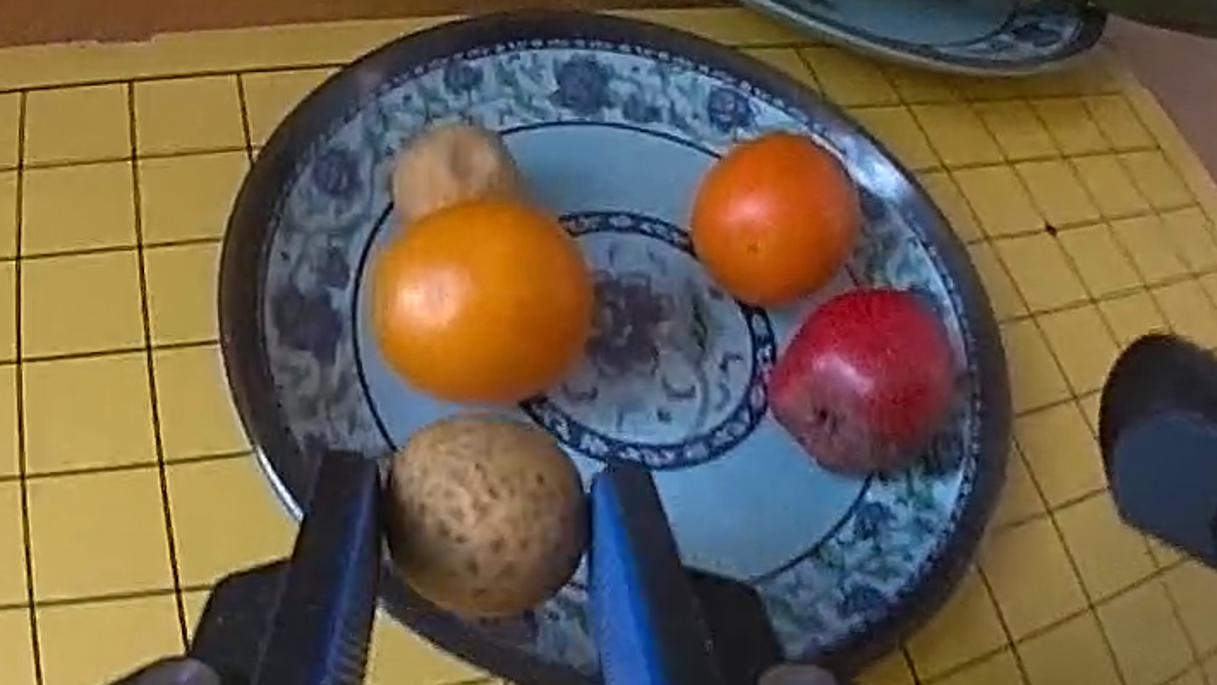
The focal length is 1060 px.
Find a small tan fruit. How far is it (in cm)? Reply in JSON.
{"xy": [483, 488], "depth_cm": 11.5}
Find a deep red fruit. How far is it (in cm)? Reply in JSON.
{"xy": [864, 380], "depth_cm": 16.5}
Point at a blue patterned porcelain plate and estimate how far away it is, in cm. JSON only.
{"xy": [617, 117], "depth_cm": 22.9}
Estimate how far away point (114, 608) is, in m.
0.149
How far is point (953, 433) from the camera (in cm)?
18.4
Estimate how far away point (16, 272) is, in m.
0.184
